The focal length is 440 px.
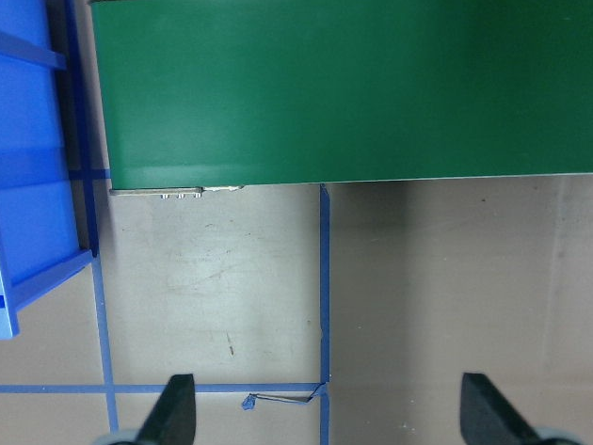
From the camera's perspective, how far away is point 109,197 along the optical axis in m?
0.443

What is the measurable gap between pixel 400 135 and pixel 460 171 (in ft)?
0.199

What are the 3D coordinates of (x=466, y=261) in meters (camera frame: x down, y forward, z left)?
(0.040, 0.454, -0.177)

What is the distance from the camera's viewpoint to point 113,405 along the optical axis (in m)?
0.488

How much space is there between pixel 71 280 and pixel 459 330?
0.418 meters

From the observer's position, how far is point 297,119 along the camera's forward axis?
363mm

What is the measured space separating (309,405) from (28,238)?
12.97 inches

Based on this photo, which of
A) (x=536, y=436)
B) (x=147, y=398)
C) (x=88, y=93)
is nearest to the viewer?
(x=536, y=436)

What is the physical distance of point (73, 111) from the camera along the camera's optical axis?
427 mm

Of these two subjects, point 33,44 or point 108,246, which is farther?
point 108,246

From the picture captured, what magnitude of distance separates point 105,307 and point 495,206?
420 millimetres

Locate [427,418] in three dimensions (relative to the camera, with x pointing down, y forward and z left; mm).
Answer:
(221, 489, -148)

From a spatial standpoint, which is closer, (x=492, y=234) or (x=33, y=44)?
(x=33, y=44)

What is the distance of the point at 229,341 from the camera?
473mm

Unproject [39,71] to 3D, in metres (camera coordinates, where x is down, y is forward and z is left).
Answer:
(-0.134, 0.387, 0.228)

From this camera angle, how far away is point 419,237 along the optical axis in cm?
44.9

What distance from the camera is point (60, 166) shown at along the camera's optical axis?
1.384ft

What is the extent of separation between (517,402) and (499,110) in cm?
32.9

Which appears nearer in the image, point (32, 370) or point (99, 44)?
point (99, 44)

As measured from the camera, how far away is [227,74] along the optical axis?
14.03 inches

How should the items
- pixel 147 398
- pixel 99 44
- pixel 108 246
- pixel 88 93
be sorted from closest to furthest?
pixel 99 44, pixel 88 93, pixel 108 246, pixel 147 398

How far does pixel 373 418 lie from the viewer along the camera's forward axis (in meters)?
0.490
